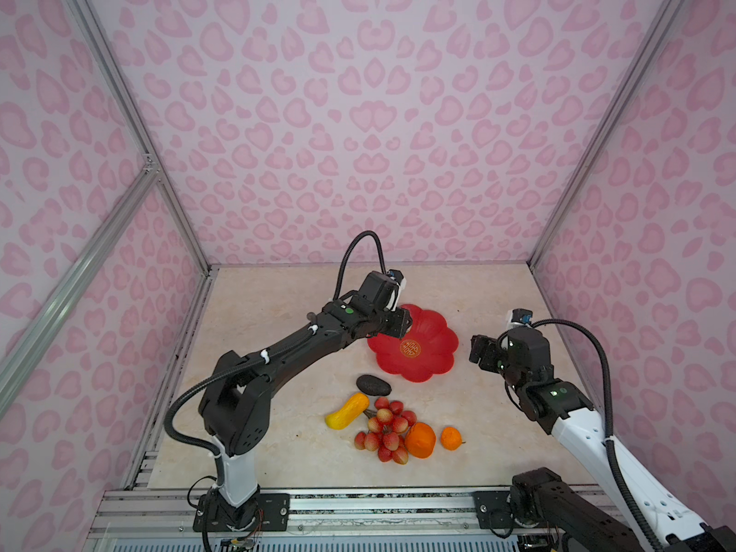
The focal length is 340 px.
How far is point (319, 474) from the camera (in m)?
0.799
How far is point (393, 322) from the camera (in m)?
0.765
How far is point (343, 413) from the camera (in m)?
0.848
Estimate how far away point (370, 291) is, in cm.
66.8
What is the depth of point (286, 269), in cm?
123.2
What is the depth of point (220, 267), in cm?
125.0
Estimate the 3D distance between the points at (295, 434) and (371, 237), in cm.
52.4
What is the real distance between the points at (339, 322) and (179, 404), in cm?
27.9
